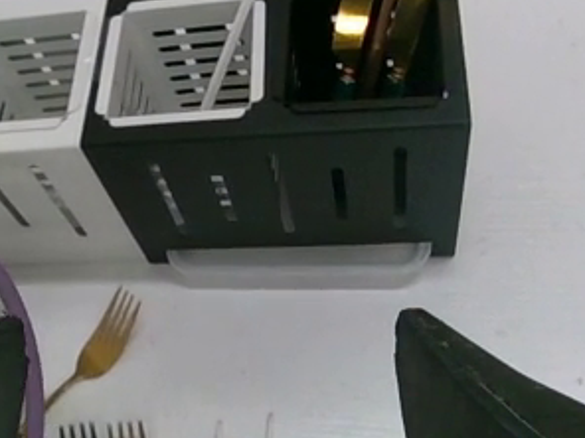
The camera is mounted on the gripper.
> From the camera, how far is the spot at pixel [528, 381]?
10.5 centimetres.
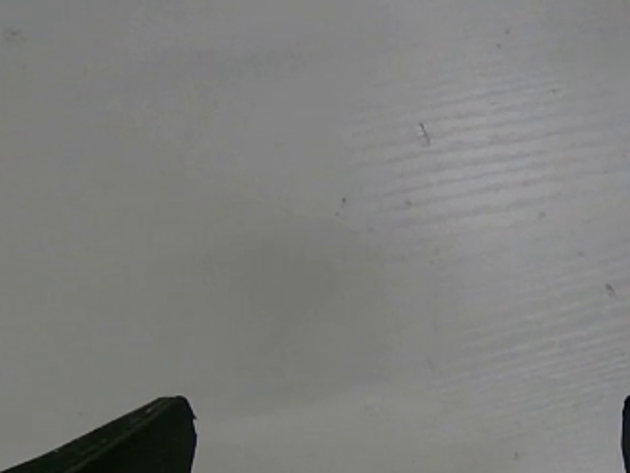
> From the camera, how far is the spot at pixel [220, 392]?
24.3 centimetres.
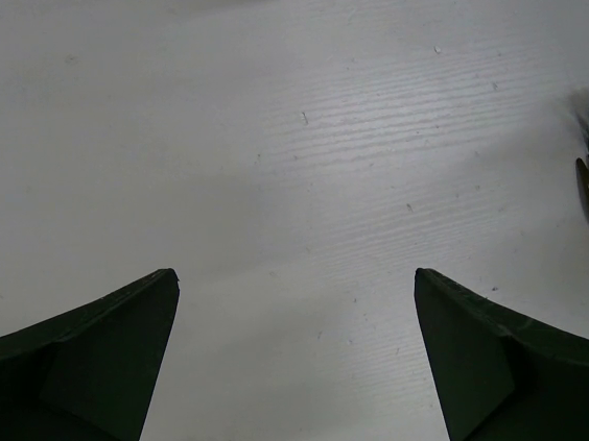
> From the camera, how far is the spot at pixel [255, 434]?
23.9 centimetres.
